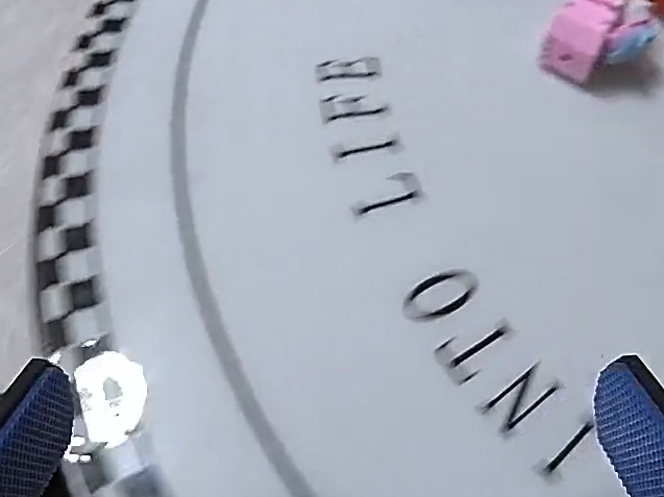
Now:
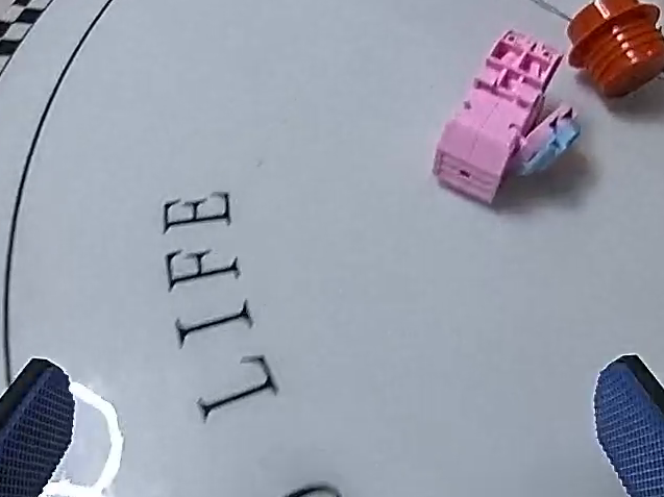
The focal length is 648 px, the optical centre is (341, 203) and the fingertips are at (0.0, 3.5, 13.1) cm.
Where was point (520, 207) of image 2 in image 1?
[605, 90]
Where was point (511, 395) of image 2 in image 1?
[602, 220]
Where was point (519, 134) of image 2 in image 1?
[608, 29]
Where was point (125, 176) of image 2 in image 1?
[283, 44]
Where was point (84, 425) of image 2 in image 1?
[252, 220]
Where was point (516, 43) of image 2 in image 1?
out of view
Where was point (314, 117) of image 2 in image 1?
[441, 11]
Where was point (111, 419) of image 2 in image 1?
[276, 216]
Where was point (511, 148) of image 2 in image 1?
[602, 39]
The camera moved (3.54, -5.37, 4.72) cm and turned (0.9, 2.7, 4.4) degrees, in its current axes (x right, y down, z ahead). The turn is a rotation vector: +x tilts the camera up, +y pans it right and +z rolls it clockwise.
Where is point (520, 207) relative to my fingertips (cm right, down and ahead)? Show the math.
Match in image 1: (605, 90)
Lens distortion: too large to triangulate
Depth by eye ≈ 21.8 cm
Right of the camera ≈ 6.2 cm
Down from the camera ≈ 0.1 cm
From the fingertips = (right, down, depth) - fingertips = (6.2, 0.1, 21.8) - (0.0, 3.5, 13.1) = (6.2, -3.4, 8.7) cm
Between the fingers? no
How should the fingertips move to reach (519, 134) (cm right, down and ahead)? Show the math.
Match in image 1: (608, 29)
Lens distortion: too large to triangulate
Depth by eye ≈ 20.1 cm
Right of the camera ≈ 5.7 cm
Down from the camera ≈ -2.2 cm
From the fingertips = (right, down, depth) - fingertips = (5.7, -2.2, 20.1) - (0.0, 3.5, 13.1) = (5.7, -5.7, 7.0) cm
Between the fingers? no
